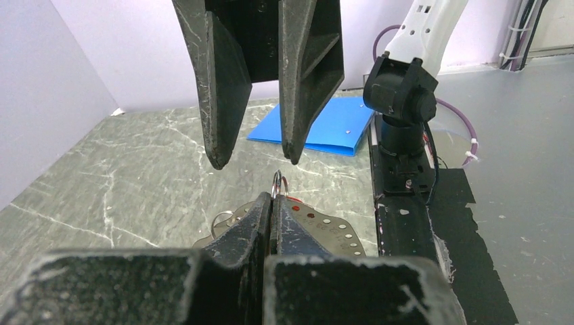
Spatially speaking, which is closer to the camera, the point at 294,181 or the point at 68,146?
the point at 294,181

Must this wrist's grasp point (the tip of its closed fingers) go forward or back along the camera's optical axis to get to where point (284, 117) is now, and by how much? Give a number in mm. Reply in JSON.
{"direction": "back", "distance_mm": 31}

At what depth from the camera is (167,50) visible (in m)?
0.728

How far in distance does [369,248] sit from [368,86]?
0.211 metres

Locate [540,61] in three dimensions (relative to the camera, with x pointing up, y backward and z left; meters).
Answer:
(0.214, -0.600, -0.528)

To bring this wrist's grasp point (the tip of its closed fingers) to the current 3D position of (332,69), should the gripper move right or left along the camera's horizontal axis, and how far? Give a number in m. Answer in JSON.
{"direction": "right", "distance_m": 0.032}

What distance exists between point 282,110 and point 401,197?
1.099 ft

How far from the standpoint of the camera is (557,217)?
1.106ft

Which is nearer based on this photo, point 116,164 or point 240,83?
point 240,83

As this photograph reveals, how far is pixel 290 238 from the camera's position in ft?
0.287

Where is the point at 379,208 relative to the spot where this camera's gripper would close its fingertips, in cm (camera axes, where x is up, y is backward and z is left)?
(-4.3, -24.9, -13.3)

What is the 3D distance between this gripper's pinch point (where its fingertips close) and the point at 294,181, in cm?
32.5

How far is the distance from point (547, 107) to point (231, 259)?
0.624m

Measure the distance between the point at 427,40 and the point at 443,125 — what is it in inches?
7.94

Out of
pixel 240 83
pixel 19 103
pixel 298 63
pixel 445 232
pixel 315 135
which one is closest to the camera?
pixel 298 63

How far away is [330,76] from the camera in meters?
0.164

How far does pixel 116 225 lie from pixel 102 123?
0.437 m

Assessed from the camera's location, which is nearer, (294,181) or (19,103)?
(294,181)

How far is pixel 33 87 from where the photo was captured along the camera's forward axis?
0.640 m

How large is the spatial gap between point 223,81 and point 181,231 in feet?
1.173

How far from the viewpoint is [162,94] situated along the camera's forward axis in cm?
81.9

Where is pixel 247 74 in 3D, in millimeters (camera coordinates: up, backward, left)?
(55, -179, 24)

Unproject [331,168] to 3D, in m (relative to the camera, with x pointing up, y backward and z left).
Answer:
(-0.007, -0.481, -0.074)

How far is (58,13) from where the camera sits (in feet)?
2.299

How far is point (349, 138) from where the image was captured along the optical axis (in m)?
0.499

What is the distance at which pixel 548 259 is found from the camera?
30.4 cm

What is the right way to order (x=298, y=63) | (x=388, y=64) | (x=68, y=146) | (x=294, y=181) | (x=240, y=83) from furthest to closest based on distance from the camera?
(x=68, y=146) → (x=294, y=181) → (x=388, y=64) → (x=240, y=83) → (x=298, y=63)
